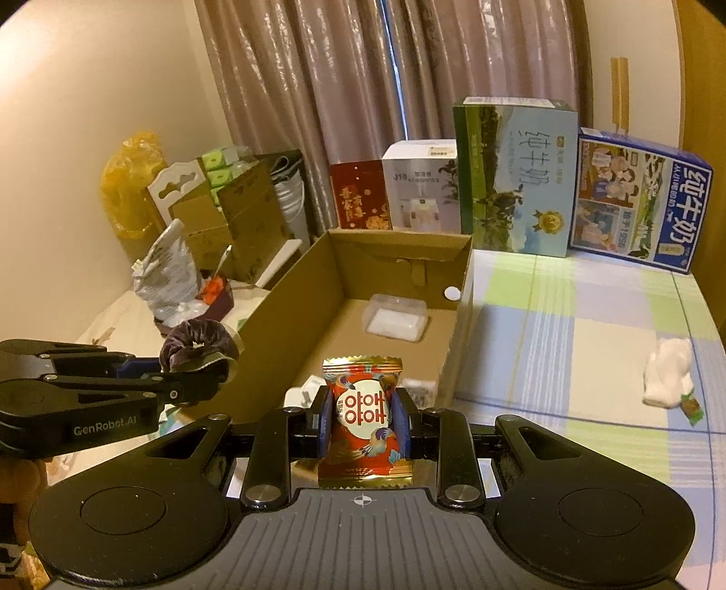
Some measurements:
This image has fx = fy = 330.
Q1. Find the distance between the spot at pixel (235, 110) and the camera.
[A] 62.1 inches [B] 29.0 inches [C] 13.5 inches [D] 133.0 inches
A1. A

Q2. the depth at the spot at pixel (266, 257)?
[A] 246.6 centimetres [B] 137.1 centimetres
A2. B

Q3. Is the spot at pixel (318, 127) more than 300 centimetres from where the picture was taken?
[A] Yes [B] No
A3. B

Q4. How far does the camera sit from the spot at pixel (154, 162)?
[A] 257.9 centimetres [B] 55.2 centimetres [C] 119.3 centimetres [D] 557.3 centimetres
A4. C

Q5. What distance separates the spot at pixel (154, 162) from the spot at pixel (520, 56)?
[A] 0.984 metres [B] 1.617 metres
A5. B

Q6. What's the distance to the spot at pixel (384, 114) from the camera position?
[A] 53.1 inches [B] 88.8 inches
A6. A

